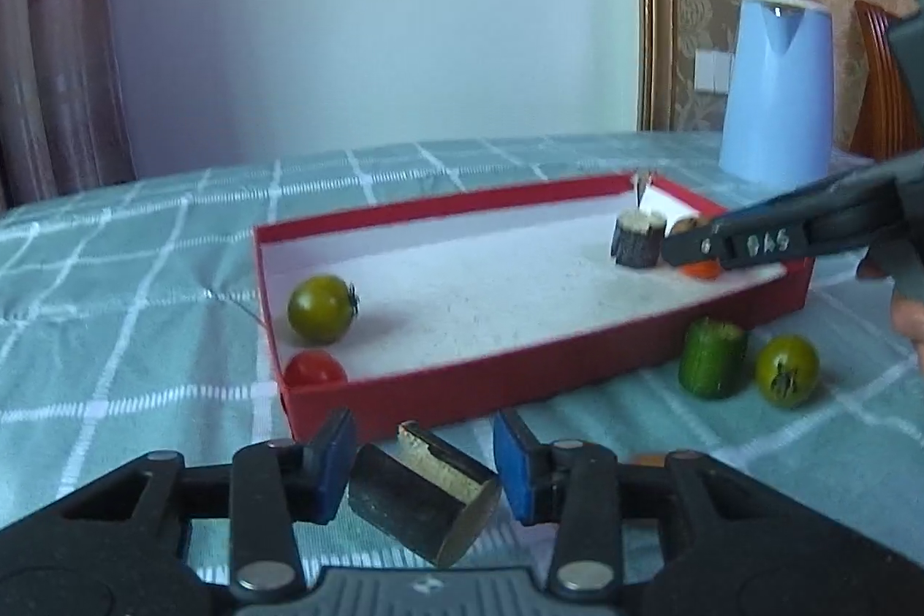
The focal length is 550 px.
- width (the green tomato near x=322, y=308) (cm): 3.3
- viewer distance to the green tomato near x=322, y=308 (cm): 26.2
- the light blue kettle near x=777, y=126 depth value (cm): 50.8
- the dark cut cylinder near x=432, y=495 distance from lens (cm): 13.1
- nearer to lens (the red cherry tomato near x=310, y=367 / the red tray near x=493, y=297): red cherry tomato
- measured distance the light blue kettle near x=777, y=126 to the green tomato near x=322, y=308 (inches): 21.6
